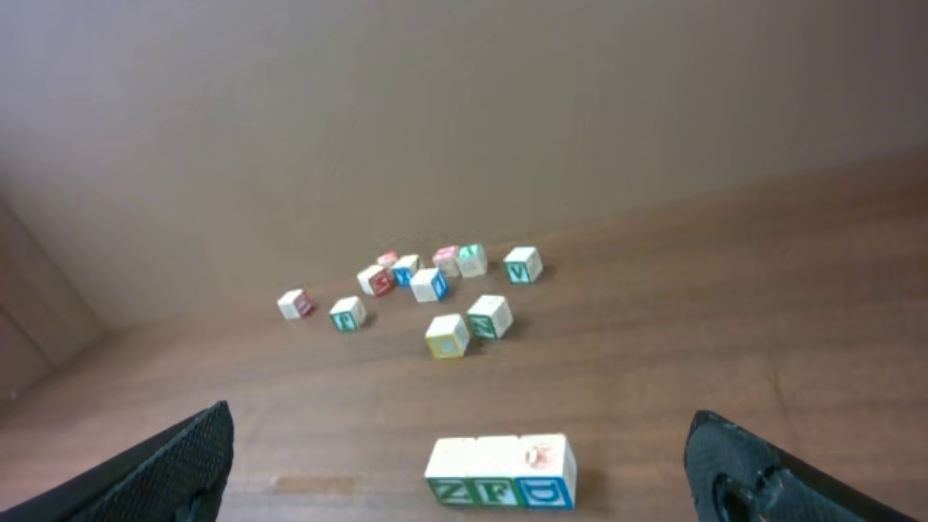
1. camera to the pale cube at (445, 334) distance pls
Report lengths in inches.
roughly 17.4 inches
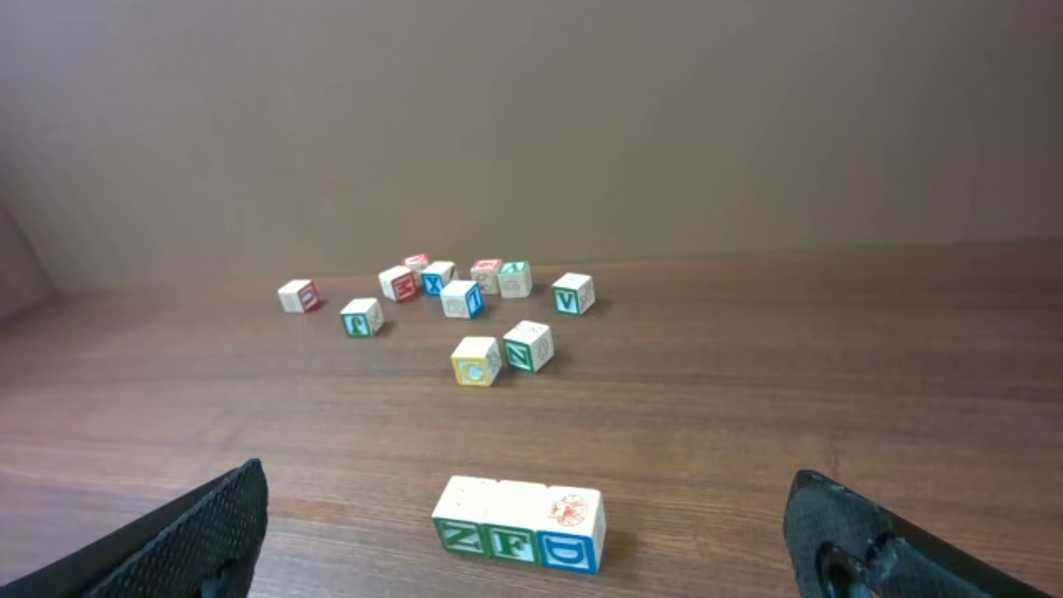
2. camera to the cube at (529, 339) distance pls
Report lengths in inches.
roughly 17.5 inches
